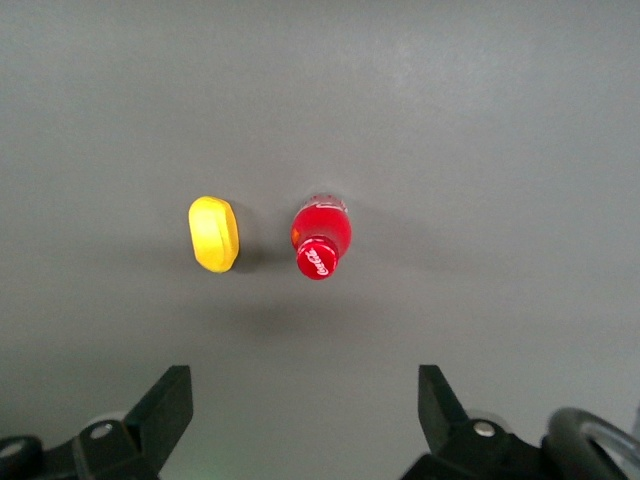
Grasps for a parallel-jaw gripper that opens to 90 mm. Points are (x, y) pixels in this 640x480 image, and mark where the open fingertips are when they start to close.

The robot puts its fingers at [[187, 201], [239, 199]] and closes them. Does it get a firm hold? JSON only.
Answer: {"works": true}

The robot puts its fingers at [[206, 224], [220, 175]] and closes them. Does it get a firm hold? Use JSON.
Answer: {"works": false, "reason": "finger_hits_object"}

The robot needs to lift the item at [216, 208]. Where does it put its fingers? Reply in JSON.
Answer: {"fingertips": [[184, 234], [252, 231]]}

